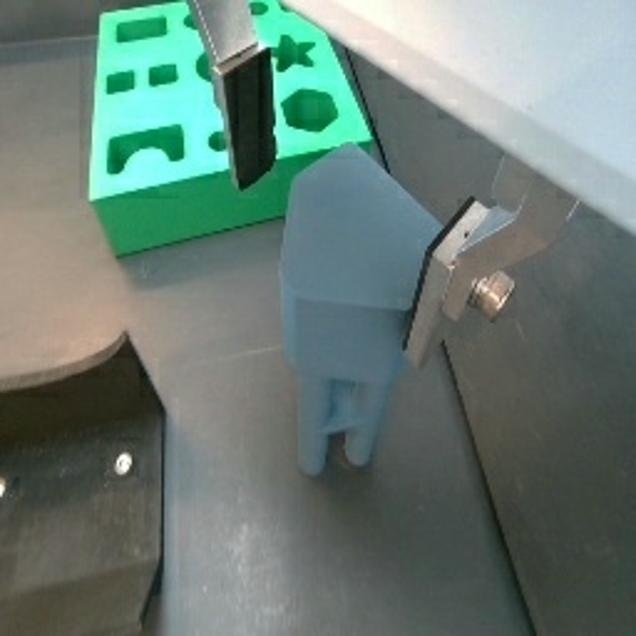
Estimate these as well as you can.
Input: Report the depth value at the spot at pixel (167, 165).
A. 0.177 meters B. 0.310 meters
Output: B
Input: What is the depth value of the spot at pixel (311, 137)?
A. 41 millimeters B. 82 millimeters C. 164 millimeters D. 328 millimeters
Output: D
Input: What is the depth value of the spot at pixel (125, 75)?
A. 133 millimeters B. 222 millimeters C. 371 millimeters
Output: C
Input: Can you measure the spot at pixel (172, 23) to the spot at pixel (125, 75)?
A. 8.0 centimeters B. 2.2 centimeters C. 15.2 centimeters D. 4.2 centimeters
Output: A
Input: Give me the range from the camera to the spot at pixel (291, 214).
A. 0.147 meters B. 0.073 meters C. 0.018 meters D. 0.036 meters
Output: A
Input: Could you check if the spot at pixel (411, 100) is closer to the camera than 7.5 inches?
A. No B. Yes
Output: A
